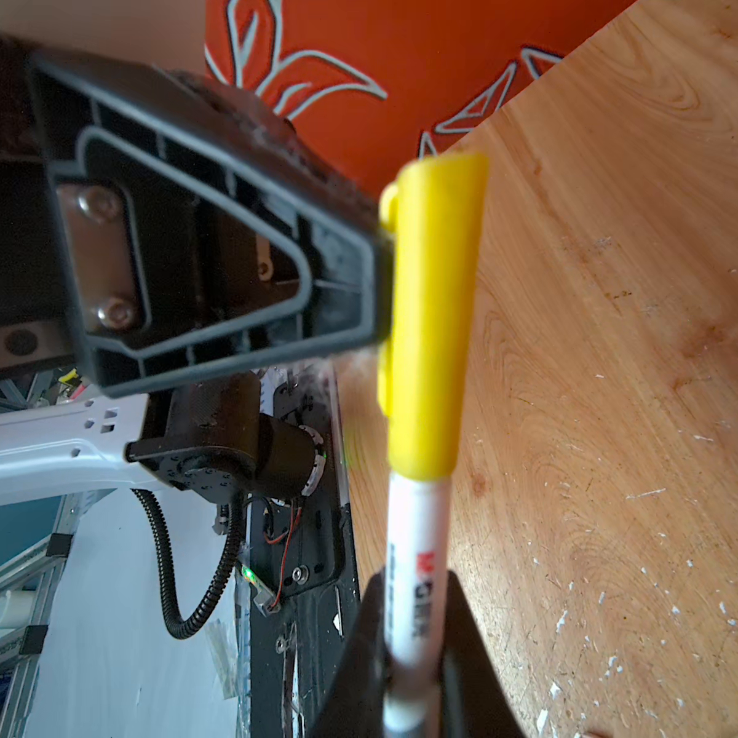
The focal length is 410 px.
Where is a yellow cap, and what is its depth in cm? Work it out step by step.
Location: (432, 203)
Edge pixels: (403, 476), (437, 157)
Apparent size = √((437 − 403)² + (476 − 157)²) = 321 px
Physical size ≈ 4.0 cm
Depth = focal length × physical size ÷ apparent size = 410 × 4.0 ÷ 321 = 5.1 cm
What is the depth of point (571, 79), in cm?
40.5
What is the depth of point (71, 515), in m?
0.634
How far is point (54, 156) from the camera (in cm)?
7.7
